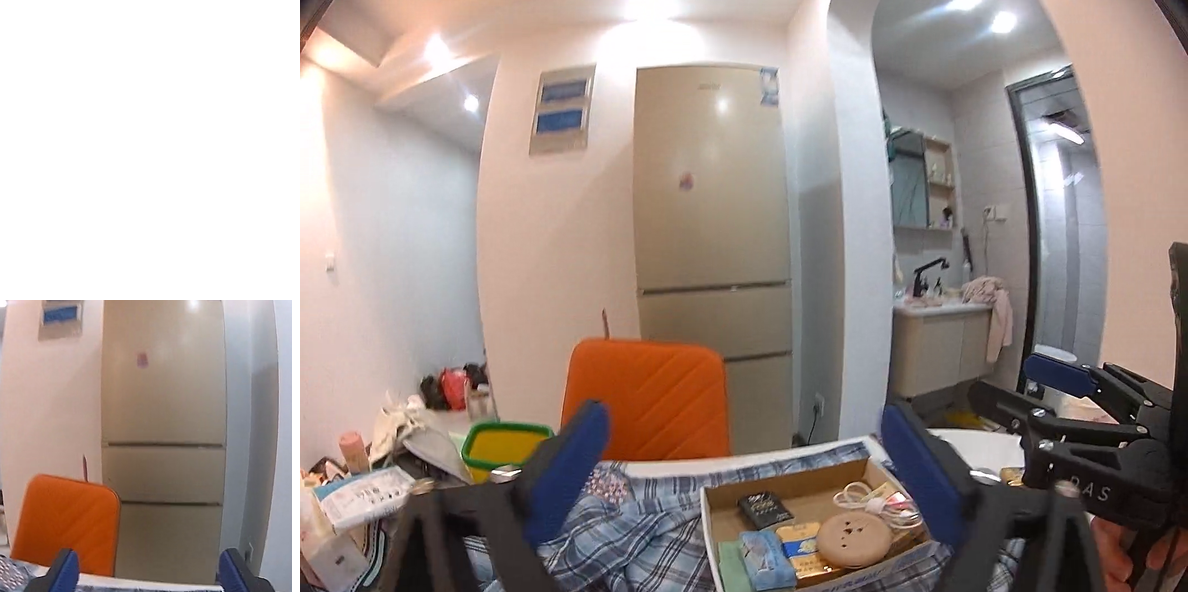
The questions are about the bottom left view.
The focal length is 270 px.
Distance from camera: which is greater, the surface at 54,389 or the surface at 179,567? the surface at 54,389
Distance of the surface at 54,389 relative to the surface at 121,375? about 0.75 metres
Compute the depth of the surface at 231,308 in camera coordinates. about 1.51 metres
